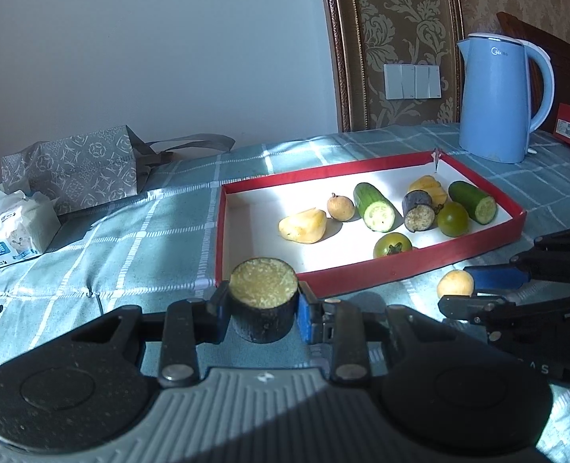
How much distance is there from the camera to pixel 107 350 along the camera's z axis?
0.06 metres

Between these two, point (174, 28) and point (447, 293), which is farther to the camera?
point (174, 28)

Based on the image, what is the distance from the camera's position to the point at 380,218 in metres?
0.29

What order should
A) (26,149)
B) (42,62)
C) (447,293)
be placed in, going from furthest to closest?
(42,62), (26,149), (447,293)

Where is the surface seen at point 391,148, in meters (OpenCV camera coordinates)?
(0.200, -0.152, 0.512)

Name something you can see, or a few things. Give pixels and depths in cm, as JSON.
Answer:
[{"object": "red tray", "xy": [404, 271], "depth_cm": 23.0}, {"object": "grey patterned paper bag", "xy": [76, 169], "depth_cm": 39.9}, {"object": "small round yellow fruit", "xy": [455, 283], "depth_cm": 18.5}, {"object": "blue kettle", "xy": [498, 98], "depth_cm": 37.9}, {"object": "tissue pack", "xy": [11, 229], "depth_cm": 28.5}]

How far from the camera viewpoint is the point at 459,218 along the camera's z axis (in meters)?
0.26

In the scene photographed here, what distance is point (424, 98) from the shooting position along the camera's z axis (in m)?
0.65

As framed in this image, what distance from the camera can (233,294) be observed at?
13.1cm

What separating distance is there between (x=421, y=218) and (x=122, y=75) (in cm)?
71.5

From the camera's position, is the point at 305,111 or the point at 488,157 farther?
the point at 305,111

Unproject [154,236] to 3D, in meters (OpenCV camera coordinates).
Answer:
(-0.162, 0.008, 0.343)

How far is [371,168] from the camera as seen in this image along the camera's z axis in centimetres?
38.6

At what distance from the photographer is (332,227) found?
0.31 meters

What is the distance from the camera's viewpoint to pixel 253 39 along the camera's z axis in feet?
1.93

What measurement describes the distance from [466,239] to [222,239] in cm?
22.6

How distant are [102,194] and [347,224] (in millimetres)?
377

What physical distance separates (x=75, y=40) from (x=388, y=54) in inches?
31.17
